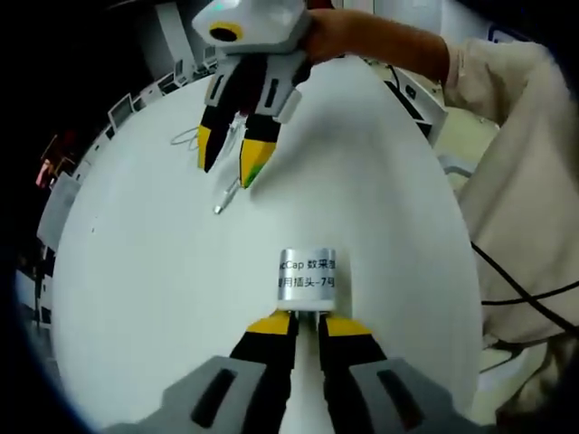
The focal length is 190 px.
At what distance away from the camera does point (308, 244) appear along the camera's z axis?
156mm

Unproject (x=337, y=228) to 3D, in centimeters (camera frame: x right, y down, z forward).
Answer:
(2.9, 0.4, 16.0)

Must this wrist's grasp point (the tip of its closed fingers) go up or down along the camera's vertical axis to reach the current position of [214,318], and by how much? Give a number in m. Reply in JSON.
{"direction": "down", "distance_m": 0.029}

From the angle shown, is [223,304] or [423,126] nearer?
[223,304]

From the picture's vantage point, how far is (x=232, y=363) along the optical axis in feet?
0.168

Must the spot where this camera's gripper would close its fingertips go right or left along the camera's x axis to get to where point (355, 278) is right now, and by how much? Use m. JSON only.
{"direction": "right", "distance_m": 0.043}

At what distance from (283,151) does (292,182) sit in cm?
5.2

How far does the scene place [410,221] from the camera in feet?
0.506

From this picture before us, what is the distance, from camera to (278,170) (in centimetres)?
19.9

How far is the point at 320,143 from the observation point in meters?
0.213

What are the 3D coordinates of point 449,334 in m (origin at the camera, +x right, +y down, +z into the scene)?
(0.120, 0.092, 0.102)

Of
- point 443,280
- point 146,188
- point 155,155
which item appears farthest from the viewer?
point 155,155

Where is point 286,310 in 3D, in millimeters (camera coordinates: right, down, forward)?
(-10, 53, 107)

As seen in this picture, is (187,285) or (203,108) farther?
(203,108)

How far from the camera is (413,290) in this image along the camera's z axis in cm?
12.6

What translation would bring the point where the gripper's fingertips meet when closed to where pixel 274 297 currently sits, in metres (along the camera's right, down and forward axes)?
(-0.020, 0.007, 0.013)

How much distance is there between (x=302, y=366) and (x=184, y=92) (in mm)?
826

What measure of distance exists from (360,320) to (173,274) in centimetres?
17.7

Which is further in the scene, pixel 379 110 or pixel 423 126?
pixel 423 126

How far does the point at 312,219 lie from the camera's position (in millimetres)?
166

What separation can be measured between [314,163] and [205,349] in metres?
0.211

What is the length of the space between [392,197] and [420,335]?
127 millimetres

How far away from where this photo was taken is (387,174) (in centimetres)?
18.2

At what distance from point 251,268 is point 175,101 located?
0.664 meters

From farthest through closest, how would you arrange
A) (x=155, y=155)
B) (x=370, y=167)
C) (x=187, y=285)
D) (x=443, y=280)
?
(x=155, y=155), (x=370, y=167), (x=187, y=285), (x=443, y=280)

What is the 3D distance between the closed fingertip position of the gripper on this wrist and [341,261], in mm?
44

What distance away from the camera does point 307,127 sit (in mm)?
233
